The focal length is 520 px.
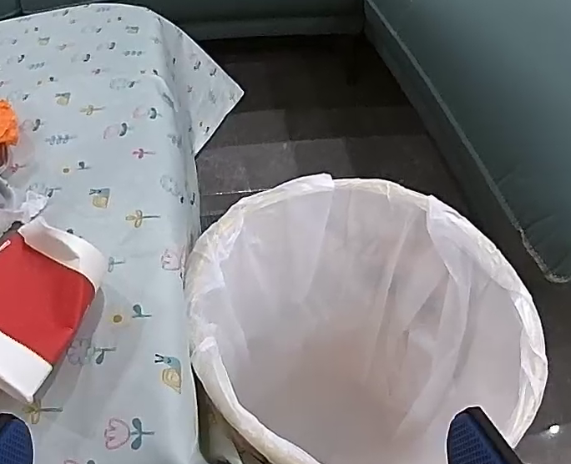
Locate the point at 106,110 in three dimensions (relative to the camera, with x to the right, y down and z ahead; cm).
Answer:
(-14.1, -9.9, 38.8)

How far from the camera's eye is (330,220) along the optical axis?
42.5 cm

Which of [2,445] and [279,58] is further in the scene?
[279,58]

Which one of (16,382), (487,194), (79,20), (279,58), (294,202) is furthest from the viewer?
(279,58)

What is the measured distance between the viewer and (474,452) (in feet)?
0.317

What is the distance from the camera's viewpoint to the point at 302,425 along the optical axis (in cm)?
48.5

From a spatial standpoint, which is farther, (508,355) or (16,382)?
(508,355)

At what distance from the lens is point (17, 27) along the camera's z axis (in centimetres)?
50.7

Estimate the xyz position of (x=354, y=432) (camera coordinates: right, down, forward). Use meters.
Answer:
(0.072, 0.201, 0.492)

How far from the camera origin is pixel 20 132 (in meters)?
0.370

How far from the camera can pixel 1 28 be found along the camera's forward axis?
0.508 metres

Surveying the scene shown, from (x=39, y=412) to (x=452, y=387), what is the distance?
335mm

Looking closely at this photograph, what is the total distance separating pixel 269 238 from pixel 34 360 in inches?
8.95

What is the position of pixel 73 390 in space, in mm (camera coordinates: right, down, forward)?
(-105, 78, 234)

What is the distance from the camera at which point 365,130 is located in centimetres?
112.2

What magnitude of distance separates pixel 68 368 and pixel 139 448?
0.195 ft

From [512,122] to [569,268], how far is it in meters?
0.189

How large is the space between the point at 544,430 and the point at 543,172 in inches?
16.31

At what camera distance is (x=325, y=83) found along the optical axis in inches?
48.44

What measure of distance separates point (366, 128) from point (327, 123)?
85 mm

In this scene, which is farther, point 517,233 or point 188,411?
point 517,233

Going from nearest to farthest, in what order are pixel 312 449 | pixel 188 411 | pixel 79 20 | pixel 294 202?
1. pixel 188 411
2. pixel 294 202
3. pixel 312 449
4. pixel 79 20

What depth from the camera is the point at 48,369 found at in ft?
0.702
